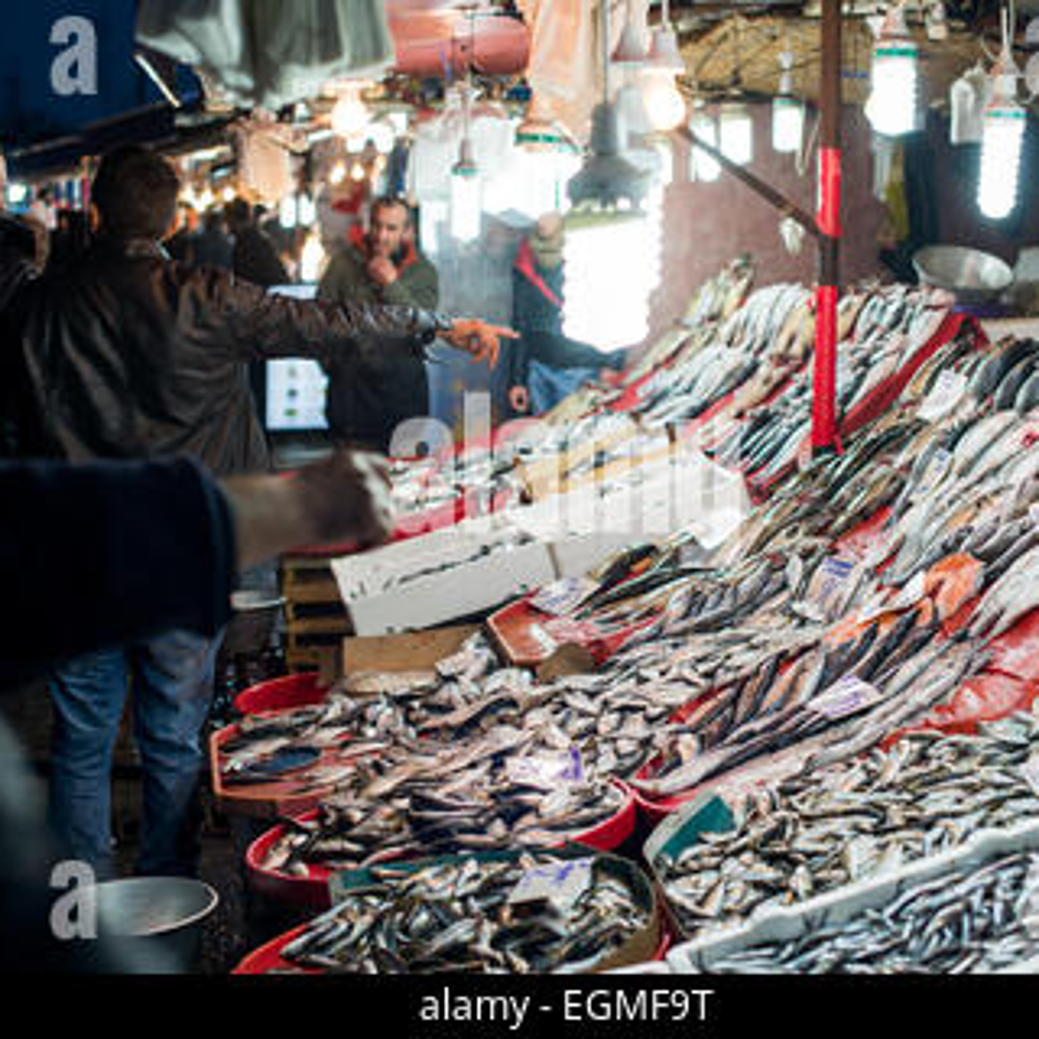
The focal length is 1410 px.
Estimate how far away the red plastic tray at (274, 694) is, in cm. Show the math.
Opposite edges: (233, 705), (327, 687)
True size ~ 36.1 cm
Apparent size = sqrt((327 - 233)**2 + (705 - 687)**2) = 96 px
Depth = focal length * true size / apparent size = 1410 * 36.1 / 96 = 530.2 cm
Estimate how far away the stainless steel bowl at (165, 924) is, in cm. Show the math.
Opposite edges: (96, 903), (219, 903)
True size ~ 32.6 cm
Apparent size = 219 - 96 = 123 px
Depth = focal length * true size / apparent size = 1410 * 32.6 / 123 = 373.7 cm
